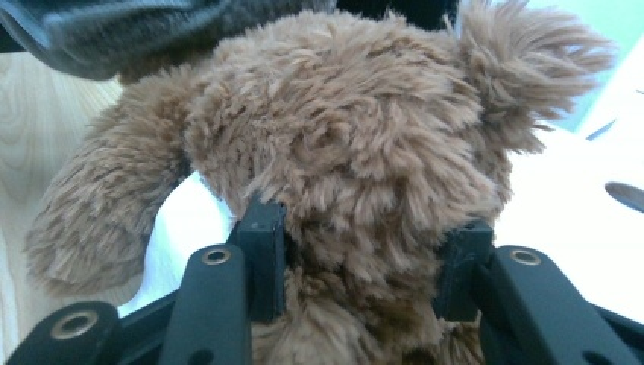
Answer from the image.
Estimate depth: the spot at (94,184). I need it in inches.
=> 4.5in
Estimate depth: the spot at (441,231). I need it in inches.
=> 2.8in
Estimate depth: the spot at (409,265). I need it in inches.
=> 3.0in
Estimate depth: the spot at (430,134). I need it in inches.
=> 2.9in
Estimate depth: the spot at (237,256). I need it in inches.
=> 2.7in
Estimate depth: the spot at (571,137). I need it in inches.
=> 15.1in
